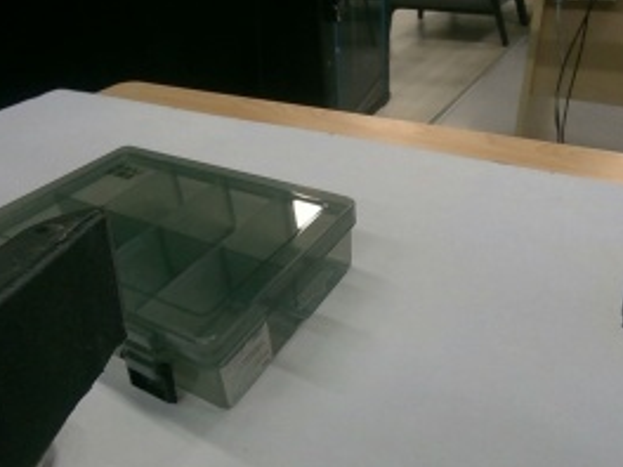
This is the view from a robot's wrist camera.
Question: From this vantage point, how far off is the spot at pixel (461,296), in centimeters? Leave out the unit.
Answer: 29.2

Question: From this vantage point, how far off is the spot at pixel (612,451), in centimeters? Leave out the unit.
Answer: 20.4

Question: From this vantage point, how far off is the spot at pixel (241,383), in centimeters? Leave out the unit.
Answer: 24.3

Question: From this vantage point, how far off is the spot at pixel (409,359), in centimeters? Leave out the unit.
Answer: 25.6

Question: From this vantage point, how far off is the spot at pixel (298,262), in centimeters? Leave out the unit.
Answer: 26.0

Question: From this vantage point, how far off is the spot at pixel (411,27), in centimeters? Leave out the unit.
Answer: 362.4

